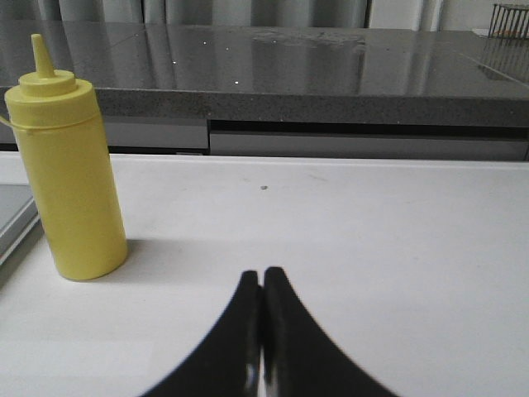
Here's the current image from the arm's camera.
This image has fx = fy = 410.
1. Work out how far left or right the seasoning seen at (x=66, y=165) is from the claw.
14.9 cm left
